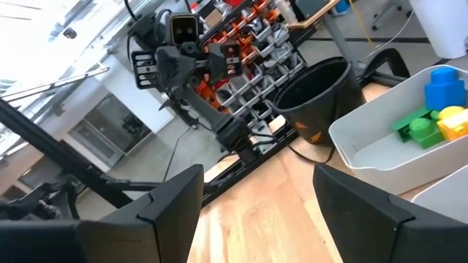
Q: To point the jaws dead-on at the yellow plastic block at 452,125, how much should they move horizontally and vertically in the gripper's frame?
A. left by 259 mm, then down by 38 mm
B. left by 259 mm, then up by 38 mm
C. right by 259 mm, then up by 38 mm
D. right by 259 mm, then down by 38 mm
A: D
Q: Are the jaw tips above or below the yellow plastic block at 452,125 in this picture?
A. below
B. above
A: A
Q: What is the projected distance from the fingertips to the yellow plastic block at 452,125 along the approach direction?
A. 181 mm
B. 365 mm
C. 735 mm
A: A
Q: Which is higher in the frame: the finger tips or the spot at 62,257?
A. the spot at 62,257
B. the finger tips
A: B
